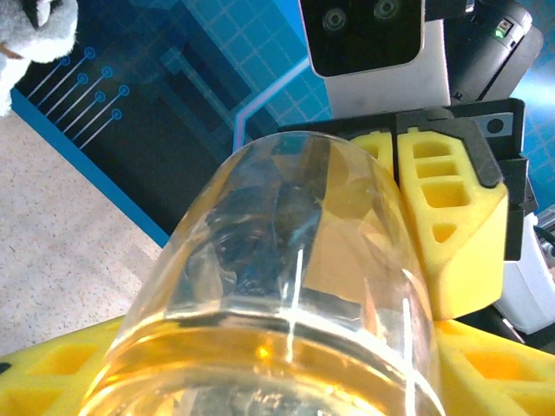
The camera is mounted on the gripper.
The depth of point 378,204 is 80 mm.
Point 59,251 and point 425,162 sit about 455 mm from each other.
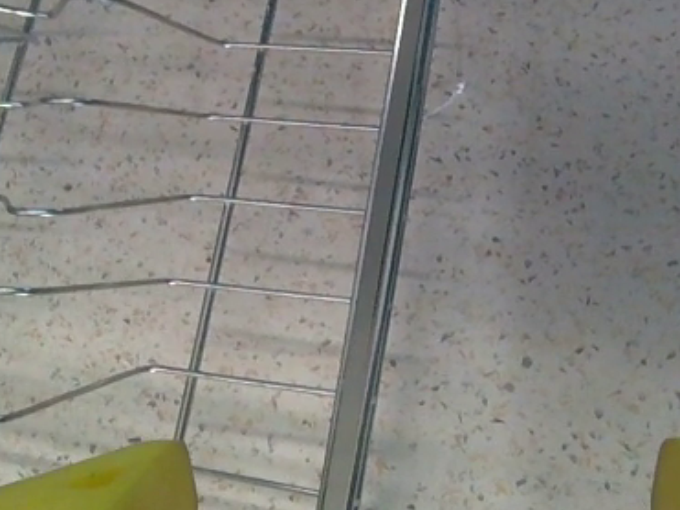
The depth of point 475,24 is 272 mm.
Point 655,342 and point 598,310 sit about 21 mm from each other.
